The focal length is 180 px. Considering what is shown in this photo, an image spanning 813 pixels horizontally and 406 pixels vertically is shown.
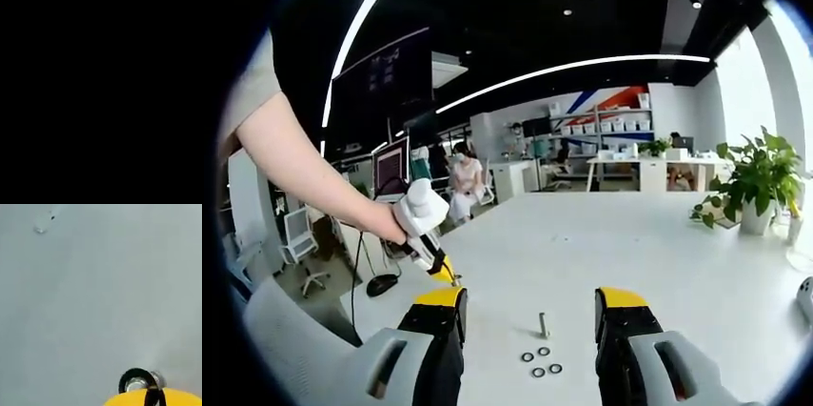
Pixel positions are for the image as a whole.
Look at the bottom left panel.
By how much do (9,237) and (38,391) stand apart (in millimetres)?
386

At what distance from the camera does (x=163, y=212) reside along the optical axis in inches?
9.56

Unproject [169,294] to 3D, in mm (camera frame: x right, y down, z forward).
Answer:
(79, -13, 199)

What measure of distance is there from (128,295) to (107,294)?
2.9 cm

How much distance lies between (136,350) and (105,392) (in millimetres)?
63

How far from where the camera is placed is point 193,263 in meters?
0.199

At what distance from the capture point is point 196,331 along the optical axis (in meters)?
0.173

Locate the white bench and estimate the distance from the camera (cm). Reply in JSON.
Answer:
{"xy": [122, 271], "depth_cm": 23.5}

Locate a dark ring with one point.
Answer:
(138, 380)

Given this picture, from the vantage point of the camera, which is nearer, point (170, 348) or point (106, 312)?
point (170, 348)

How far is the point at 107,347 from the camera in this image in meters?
0.211

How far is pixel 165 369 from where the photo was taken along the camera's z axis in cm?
17.5

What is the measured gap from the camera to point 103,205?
303 millimetres

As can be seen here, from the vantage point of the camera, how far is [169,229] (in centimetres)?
22.8

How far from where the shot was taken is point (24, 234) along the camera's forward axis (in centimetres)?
38.6

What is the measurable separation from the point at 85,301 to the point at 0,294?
224 millimetres

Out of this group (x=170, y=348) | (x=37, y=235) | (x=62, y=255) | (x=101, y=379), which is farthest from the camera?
(x=37, y=235)

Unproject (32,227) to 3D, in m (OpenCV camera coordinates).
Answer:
(-0.174, -0.177, 0.381)

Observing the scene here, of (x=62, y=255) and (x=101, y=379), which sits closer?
(x=101, y=379)
